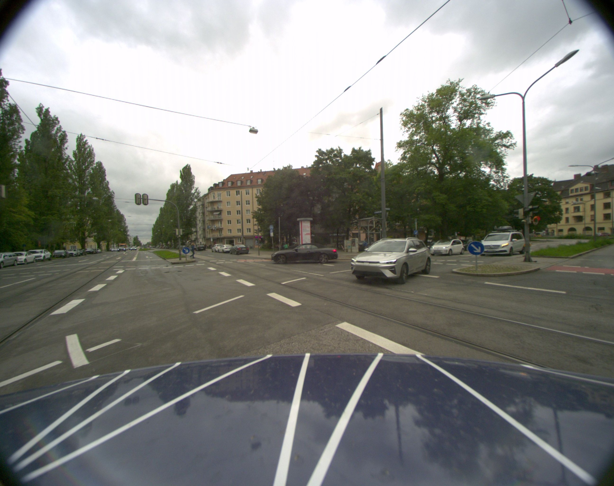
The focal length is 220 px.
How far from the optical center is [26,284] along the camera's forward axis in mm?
10304

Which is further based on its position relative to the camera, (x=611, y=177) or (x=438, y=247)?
(x=611, y=177)

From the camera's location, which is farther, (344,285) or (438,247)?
(438,247)

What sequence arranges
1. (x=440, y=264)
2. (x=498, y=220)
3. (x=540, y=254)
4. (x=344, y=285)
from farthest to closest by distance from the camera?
(x=498, y=220)
(x=540, y=254)
(x=440, y=264)
(x=344, y=285)

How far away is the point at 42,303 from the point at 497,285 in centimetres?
1412

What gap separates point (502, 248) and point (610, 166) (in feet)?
366

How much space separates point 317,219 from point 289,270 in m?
16.0

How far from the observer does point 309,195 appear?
95.6 feet

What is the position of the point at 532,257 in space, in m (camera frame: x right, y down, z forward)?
(14.72, 0.81, 14.17)

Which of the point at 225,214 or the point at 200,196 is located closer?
the point at 225,214

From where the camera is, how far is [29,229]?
3893 cm

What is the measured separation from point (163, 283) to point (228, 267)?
4856 millimetres

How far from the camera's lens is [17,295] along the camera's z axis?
7772 mm

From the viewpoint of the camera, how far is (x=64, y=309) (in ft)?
19.2

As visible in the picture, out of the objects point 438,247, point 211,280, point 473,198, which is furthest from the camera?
point 473,198

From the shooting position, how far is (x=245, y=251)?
29.3 m

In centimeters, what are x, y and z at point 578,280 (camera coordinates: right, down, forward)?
(926, 119, 738)

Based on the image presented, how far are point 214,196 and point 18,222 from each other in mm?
37264

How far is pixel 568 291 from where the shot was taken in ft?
19.9

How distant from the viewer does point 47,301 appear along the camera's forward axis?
6.68 meters

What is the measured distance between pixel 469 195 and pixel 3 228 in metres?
71.6

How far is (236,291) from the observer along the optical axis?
290 inches

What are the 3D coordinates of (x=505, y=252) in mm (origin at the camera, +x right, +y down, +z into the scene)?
(15126, 558, 16559)
